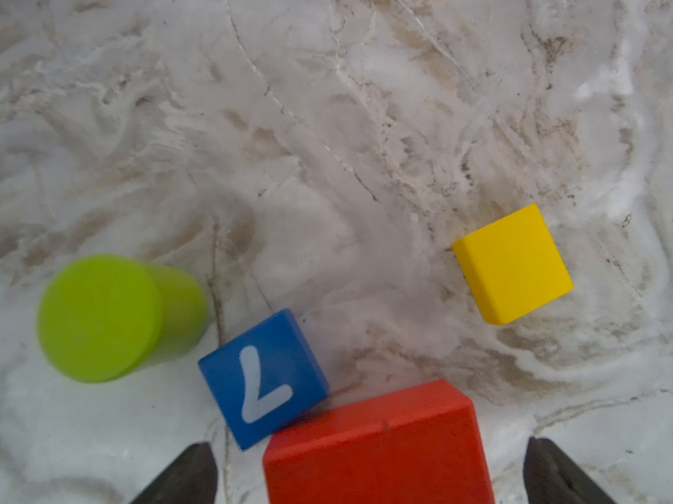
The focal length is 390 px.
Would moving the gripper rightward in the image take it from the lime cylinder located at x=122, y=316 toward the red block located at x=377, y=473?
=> yes
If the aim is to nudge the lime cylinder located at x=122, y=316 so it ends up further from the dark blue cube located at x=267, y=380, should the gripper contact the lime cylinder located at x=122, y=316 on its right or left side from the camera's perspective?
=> right
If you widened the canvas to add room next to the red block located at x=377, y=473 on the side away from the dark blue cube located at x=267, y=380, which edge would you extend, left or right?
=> right
